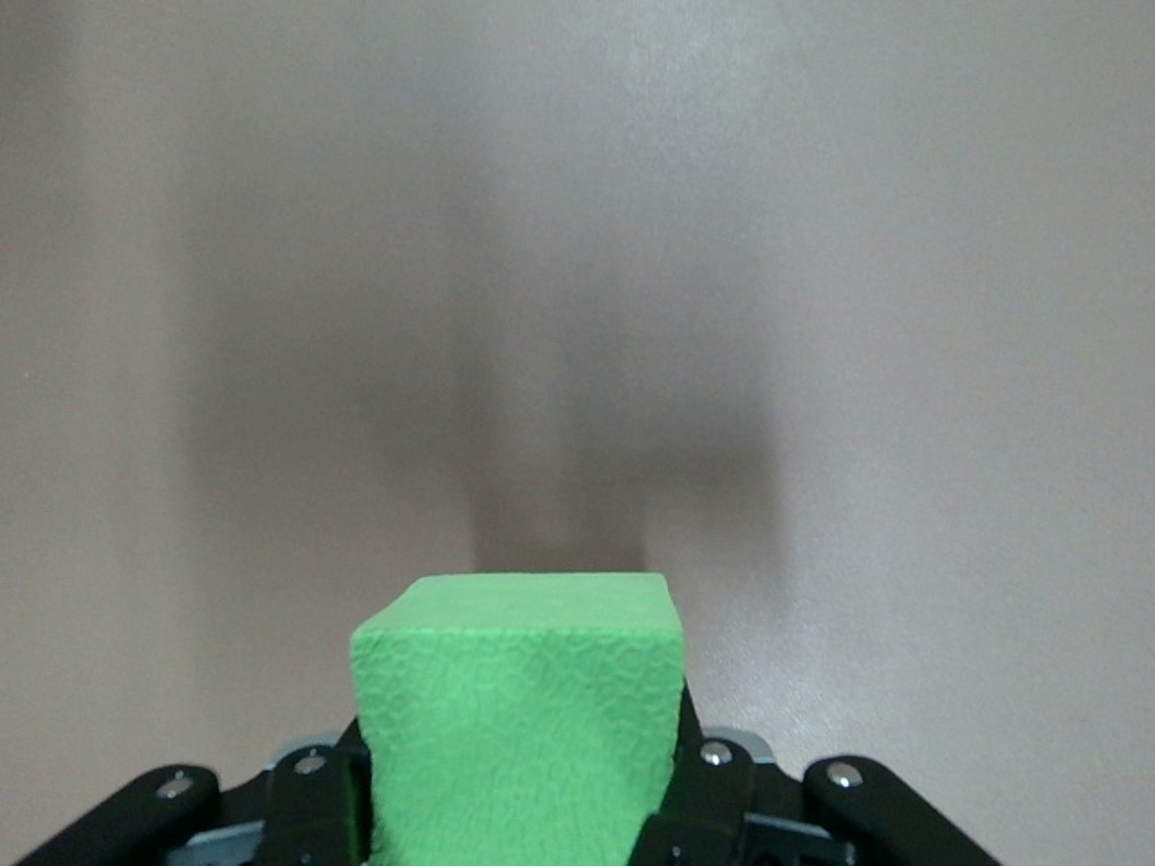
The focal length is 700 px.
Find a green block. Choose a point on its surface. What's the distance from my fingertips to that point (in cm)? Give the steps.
Where the fingertips would meet: at (536, 690), depth ≈ 16.4 cm
Green block: at (518, 695), depth ≈ 11.9 cm
Ahead = object depth - fingertip depth = 11.9 - 16.4 = -4.5 cm
Right of the fingertips ≈ 0.0 cm
Down from the fingertips ≈ -1.5 cm
Distance = √(ahead² + right² + down²) = √((-4.5)² + 0.0² + (-1.5)²) = 4.7 cm
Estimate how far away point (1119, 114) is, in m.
0.238
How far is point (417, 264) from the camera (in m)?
0.272
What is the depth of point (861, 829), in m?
0.094
